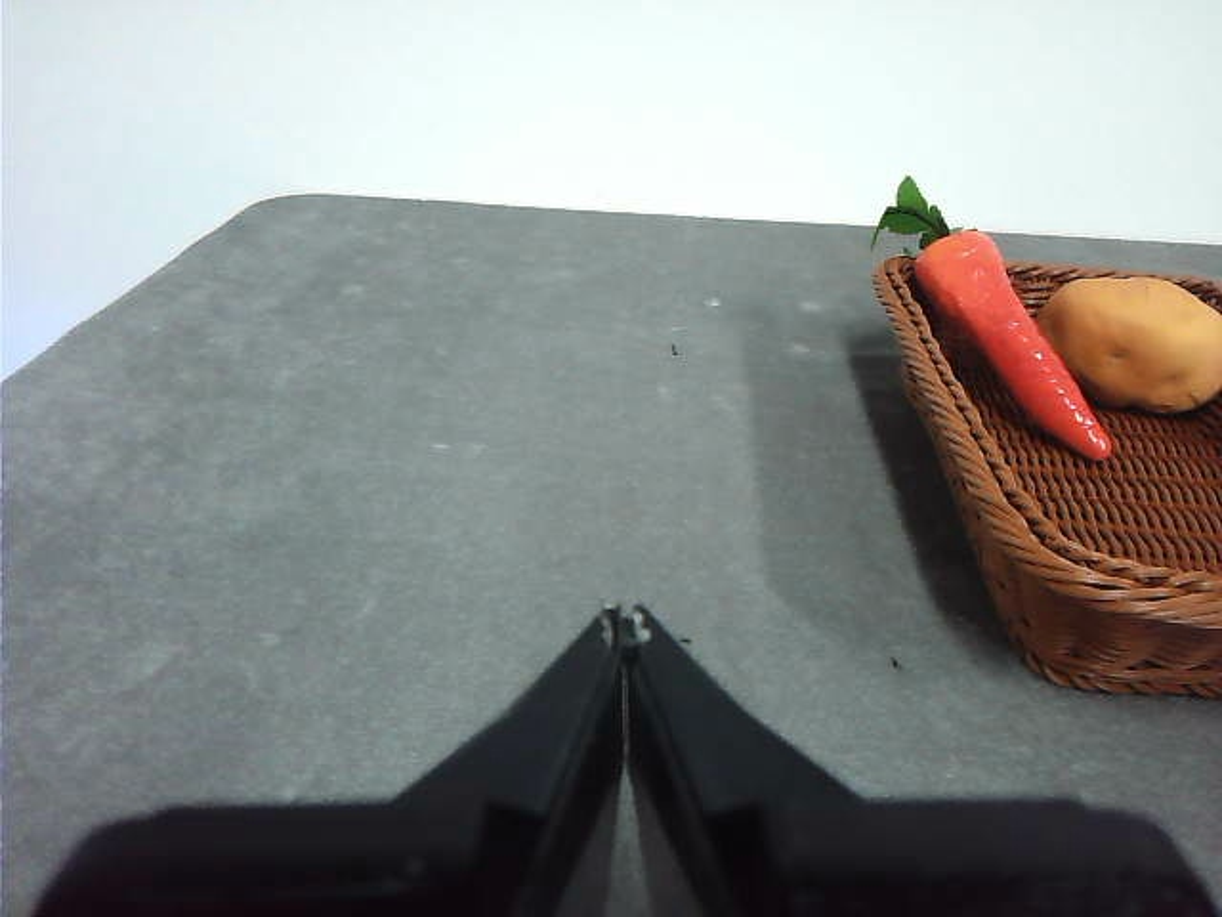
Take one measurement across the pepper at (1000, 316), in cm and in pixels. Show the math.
Real size ≈ 16.9 cm
Opposite edges: (898, 197), (1111, 445)
Size in the image = sqrt((1111 - 898)^2 + (445 - 197)^2) = 327 px
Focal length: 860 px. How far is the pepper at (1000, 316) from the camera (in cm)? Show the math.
Distance = focal length * real size / size in the image = 860 * 16.9 / 327 = 44.4 cm
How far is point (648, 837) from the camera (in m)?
0.105
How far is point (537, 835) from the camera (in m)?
0.071
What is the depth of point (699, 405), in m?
0.452
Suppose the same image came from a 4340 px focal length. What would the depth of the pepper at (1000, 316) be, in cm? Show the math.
Distance = focal length * real size / size in the image = 4340 * 16.9 / 327 = 224.3 cm
